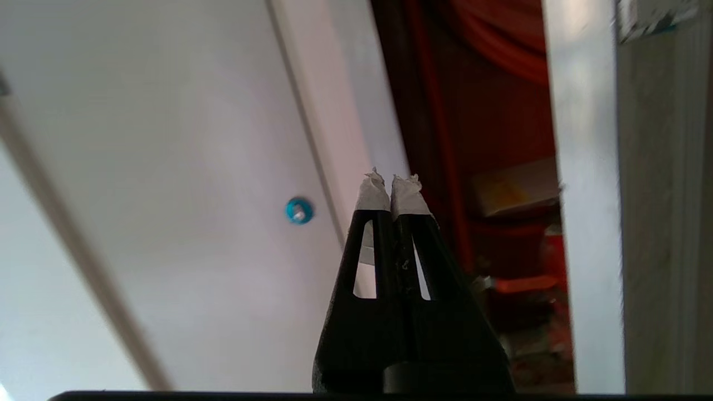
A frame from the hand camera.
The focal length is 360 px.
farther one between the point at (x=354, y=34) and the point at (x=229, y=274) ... the point at (x=229, y=274)
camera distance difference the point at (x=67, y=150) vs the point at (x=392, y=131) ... 30.0 cm
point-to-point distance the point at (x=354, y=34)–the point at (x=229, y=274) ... 53.9 cm
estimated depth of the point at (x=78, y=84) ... 61.6 cm
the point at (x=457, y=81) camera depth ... 49.2 cm
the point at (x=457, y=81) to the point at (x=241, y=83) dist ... 34.2 cm
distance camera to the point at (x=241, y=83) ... 58.7 cm
